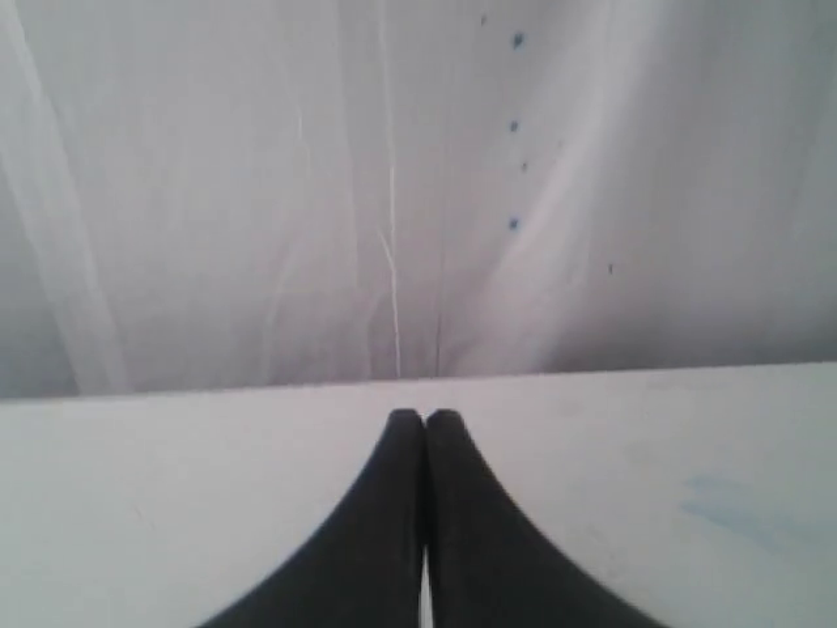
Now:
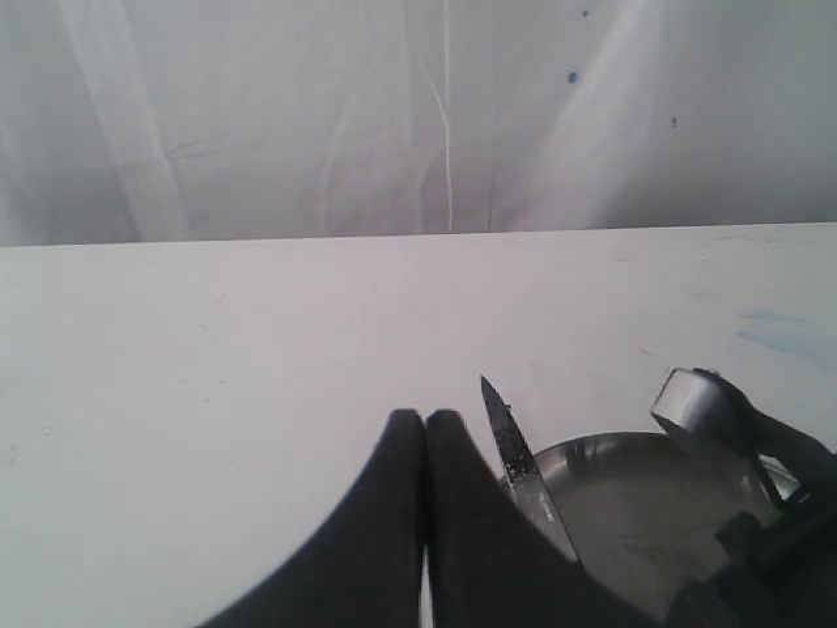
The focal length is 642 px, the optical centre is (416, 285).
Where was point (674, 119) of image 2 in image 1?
[612, 265]
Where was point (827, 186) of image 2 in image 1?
[760, 325]
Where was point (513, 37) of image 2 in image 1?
[457, 191]
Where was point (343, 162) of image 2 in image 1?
[289, 302]
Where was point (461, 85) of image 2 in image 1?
[407, 233]
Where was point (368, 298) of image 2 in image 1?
[310, 453]
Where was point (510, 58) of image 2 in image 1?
[455, 209]
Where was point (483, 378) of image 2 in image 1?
hidden
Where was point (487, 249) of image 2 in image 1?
[434, 388]
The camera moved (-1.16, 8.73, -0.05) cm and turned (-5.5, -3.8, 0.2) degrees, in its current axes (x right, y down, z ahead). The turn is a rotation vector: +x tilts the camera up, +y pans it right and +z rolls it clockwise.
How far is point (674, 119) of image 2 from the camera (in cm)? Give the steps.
In image 1: (612, 265)
Lens distortion: small
Without the rotation = (612, 265) rotated by (5.5, 3.8, -0.2) degrees = (661, 201)
Disparity in y = 201 - 119 = 82 px
Pixels from centre = 201 - 285 = -84 px
Depth = (focal length * move down - pixels from centre * move ahead) / disparity = (642 * 8.73 - (-84) * (-0.05)) / 82 = (5604.66 - 4.2) / 82 = 5600.46 / 82 = 68.3 cm
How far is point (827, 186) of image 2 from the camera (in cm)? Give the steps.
In image 1: (760, 325)
Lens distortion: small
Without the rotation = (760, 325) rotated by (5.5, 3.8, -0.2) degrees = (816, 262)
Disparity in y = 262 - 186 = 76 px
Pixels from centre = 262 - 285 = -23 px
Depth = (focal length * move down - pixels from centre * move ahead) / disparity = (642 * 8.73 - (-23) * (-0.05)) / 76 = (5604.66 - 1.15) / 76 = 5603.51 / 76 = 73.7 cm
